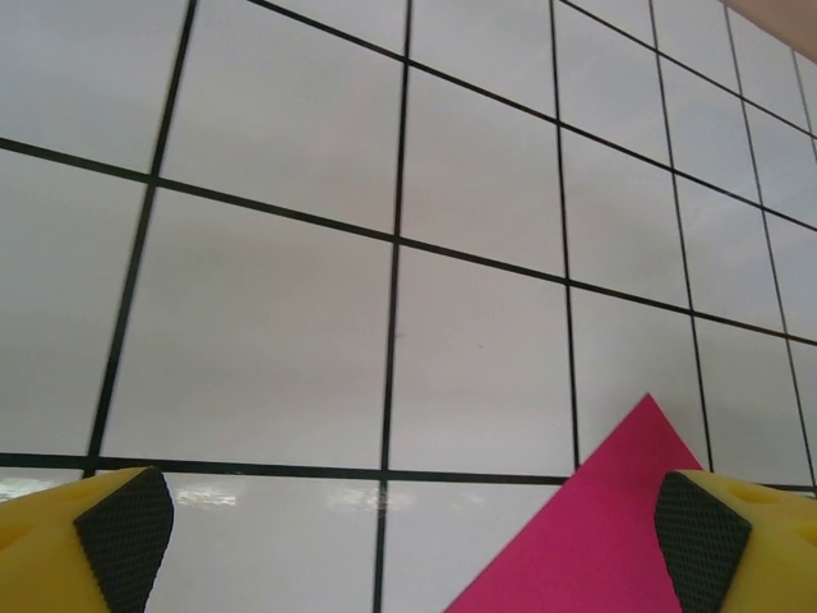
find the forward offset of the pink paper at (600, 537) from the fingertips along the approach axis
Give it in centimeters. 9 cm
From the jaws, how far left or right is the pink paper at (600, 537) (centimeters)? 9 cm right
